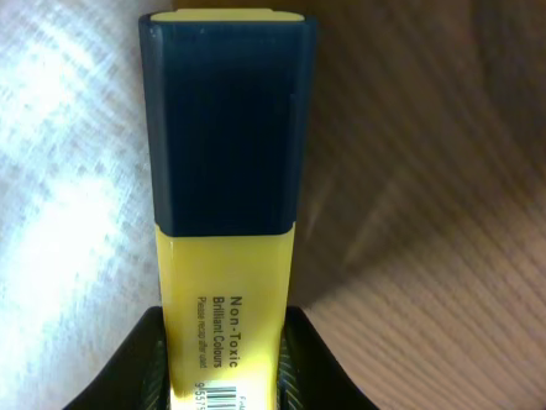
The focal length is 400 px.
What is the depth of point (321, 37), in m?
0.067
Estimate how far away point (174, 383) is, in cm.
8.5
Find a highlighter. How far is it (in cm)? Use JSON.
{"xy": [226, 57], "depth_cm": 5.4}
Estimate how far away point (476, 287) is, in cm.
9.9
